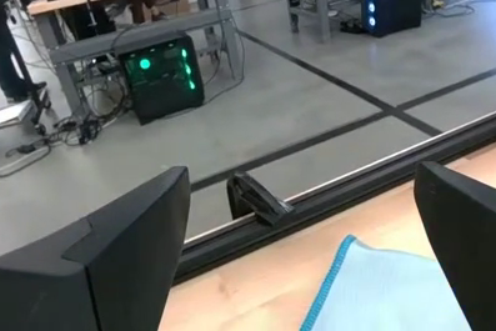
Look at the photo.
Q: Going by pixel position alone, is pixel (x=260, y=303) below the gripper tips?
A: Yes.
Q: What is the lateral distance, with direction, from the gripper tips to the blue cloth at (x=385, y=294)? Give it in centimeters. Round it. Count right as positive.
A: +7
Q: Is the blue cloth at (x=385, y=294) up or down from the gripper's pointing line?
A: down
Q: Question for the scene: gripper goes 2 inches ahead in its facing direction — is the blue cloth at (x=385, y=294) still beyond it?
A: Yes.
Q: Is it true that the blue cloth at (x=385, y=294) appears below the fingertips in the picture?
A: Yes.
